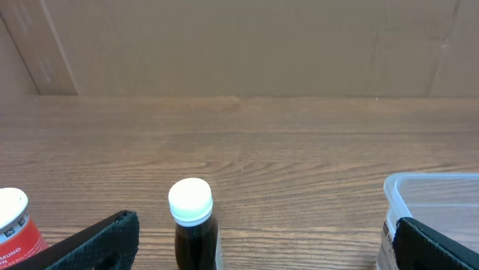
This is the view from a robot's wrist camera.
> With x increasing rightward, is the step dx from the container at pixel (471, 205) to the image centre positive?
no
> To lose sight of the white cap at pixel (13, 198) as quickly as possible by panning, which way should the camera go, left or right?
right
